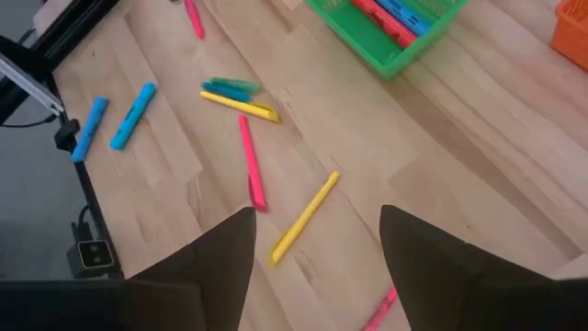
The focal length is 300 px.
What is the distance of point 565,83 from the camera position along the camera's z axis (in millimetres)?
288

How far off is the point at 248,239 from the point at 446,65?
334mm

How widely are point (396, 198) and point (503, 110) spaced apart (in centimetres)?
14.0

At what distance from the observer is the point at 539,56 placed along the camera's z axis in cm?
30.0

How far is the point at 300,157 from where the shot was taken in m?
0.372

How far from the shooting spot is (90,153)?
0.516m

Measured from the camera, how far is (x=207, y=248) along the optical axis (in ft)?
0.229

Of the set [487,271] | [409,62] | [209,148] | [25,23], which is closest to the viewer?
[487,271]

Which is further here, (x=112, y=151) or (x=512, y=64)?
(x=112, y=151)

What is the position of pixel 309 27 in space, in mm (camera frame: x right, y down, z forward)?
(24, -192, 405)

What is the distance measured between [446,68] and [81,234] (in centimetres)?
54.1

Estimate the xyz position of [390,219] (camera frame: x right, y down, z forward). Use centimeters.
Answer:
(3.2, 1.7, 9.6)

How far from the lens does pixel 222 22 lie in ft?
1.520

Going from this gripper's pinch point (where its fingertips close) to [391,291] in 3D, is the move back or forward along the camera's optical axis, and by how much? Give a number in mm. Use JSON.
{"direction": "forward", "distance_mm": 197}

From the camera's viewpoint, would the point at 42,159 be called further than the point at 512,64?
Yes

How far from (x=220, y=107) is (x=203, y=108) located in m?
0.030

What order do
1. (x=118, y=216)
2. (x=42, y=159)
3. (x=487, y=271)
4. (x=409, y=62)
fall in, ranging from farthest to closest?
(x=42, y=159), (x=118, y=216), (x=409, y=62), (x=487, y=271)

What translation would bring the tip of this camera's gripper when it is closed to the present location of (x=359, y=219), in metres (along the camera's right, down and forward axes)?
(0.066, 0.039, 0.223)

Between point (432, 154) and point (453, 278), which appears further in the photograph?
point (432, 154)

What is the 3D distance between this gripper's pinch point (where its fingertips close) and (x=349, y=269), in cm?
24.2

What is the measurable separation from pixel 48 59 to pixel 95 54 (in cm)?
11.8

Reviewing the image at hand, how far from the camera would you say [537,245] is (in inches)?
10.70

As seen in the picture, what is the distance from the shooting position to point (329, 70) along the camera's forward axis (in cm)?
38.2

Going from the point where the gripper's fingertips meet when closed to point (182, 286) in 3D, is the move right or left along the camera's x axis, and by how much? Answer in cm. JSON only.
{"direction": "left", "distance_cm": 2.9}

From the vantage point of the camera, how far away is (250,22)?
44.4 cm

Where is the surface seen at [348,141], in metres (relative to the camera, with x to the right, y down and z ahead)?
(0.068, -0.032, 0.354)

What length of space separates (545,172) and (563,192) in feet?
0.074
